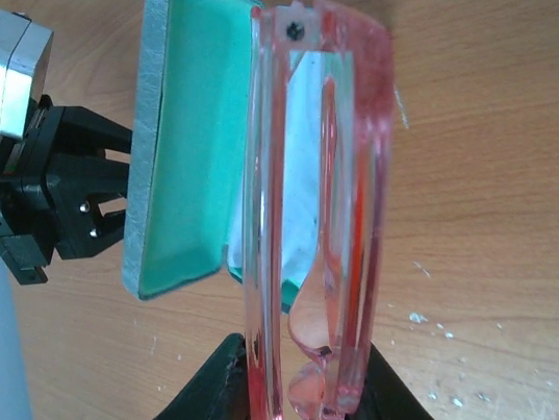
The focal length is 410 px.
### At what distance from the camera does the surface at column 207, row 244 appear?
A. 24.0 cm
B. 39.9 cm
A

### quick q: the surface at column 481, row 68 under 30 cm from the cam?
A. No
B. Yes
B

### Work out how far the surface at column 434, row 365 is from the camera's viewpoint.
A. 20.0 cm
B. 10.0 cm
A

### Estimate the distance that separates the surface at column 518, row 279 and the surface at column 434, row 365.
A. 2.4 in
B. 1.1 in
A

